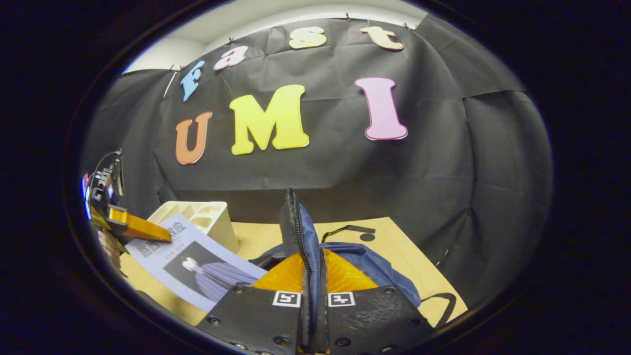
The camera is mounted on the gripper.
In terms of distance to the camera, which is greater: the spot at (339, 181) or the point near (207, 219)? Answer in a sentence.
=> The spot at (339, 181) is deeper.
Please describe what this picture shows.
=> A fisheye view shows a gripper holding part of a dark blue fabric item over a light wooden table, with a printed sheet or booklet and a cream-coloured container nearby, and colourful letters on a black cloth backdrop.
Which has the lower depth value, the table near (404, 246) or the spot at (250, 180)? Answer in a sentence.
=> The table near (404, 246) is the nearer one.
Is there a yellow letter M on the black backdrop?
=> Yes, there is a yellow letter M on the backdrop.
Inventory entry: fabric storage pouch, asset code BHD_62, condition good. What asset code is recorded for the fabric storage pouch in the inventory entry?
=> BHD_62
